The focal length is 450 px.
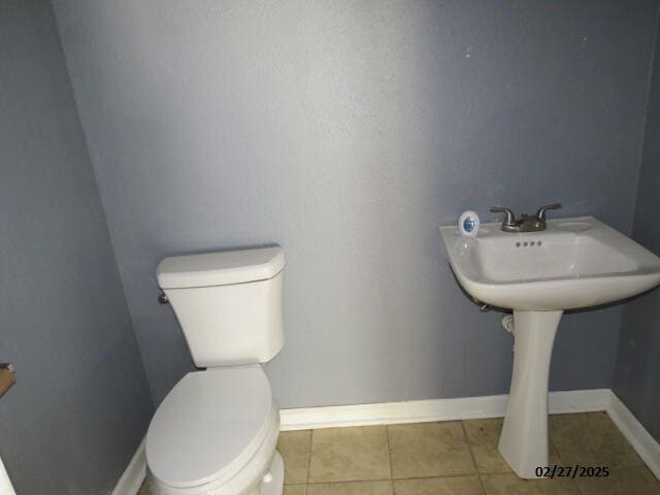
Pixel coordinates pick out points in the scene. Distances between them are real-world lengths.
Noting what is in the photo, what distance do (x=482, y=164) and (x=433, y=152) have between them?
0.16m

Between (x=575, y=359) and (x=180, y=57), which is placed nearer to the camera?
(x=180, y=57)

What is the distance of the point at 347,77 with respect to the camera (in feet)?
4.44

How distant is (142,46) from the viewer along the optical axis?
52.4 inches

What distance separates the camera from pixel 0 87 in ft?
3.59

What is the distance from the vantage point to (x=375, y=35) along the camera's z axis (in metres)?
1.31

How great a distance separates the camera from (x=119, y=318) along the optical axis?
1.55 metres

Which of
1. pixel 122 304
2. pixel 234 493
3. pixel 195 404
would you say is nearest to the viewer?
pixel 234 493

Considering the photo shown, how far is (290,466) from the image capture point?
1.62m

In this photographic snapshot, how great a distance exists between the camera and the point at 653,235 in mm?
1396

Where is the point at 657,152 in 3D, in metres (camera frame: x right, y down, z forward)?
(0.99, -0.29, 1.35)

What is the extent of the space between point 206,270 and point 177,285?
103 millimetres

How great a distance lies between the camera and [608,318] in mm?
1618

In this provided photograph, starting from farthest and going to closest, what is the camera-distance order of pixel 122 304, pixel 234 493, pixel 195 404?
pixel 122 304 > pixel 195 404 > pixel 234 493

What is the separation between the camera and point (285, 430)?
178 cm

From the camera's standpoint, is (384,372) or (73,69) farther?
(384,372)

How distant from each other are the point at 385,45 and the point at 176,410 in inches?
48.4

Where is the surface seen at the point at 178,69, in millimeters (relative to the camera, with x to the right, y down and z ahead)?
(-456, -537, 1348)

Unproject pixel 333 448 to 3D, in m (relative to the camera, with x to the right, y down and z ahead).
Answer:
(0.01, 0.75, 1.68)

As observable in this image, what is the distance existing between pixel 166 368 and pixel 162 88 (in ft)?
3.34

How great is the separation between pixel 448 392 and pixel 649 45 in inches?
52.0

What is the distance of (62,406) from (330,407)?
929 millimetres
